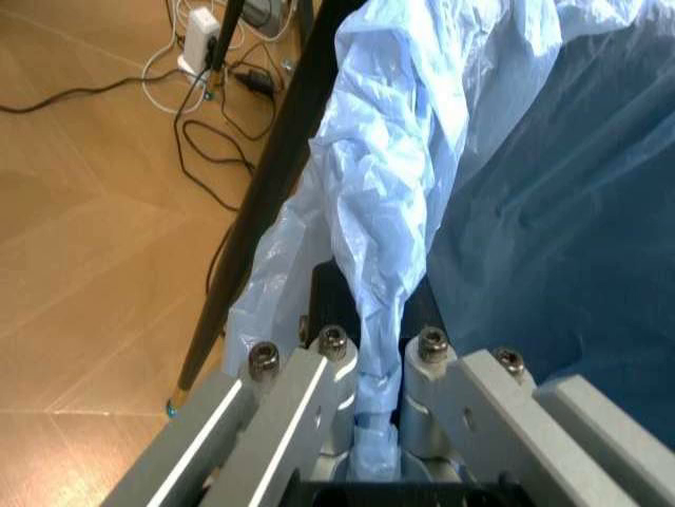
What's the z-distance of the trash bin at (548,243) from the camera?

about 17.8 cm

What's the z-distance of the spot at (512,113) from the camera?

about 13.7 cm

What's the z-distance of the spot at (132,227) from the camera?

about 83.4 cm

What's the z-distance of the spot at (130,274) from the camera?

about 78.7 cm

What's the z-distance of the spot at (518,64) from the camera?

about 12.6 cm

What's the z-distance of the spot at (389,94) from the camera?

about 8.8 cm

